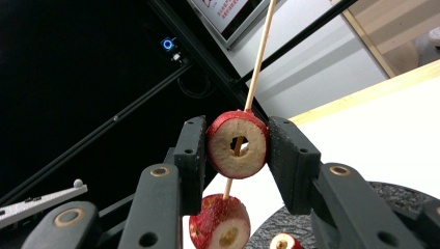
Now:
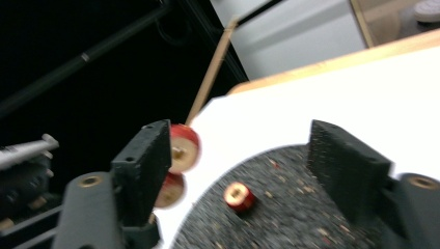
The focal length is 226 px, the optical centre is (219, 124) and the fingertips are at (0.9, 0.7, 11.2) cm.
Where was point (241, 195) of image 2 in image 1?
[288, 248]
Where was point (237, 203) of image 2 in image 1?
out of view
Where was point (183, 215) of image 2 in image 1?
out of view
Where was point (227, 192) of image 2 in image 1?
[272, 245]
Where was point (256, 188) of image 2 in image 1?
[304, 237]
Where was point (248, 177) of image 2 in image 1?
[293, 227]
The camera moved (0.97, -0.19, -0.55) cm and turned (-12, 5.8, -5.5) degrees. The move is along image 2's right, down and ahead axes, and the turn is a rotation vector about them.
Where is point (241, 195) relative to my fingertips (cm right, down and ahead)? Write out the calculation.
Same point in image 1: (288, 248)
Lens distortion: small
With the camera's turn undone = (288, 248) rotated by (12, -5.8, 5.5) degrees = (250, 194)
Parallax in x = 250 - 241 = 9 px, too small to triangulate
Estimated depth ~ 23.5 cm
Right of the camera = (x - centre x) * depth / focal length = (241 - 219) * 23.5 / 226 = 2.3 cm
Down from the camera = (y - centre y) * depth / focal length = (195 - 124) * 23.5 / 226 = 7.4 cm
From the fingertips = (right, down, depth) - fingertips = (2.3, 7.4, 23.5) - (0.9, 0.7, 11.2) = (1.4, 6.7, 12.3) cm
Is that point where the fingertips would close? no
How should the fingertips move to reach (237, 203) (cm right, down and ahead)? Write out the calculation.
Same point in image 1: out of view, so can't triangulate
Estimated depth ~ 23.1 cm
Right of the camera = (x - centre x) * depth / focal length = (237 - 219) * 23.1 / 226 = 1.8 cm
Down from the camera = (y - centre y) * depth / focal length = (203 - 124) * 23.1 / 226 = 8.1 cm
From the fingertips = (right, down, depth) - fingertips = (1.8, 8.1, 23.1) - (0.9, 0.7, 11.2) = (0.9, 7.4, 11.9) cm
Is that point where the fingertips would close? no
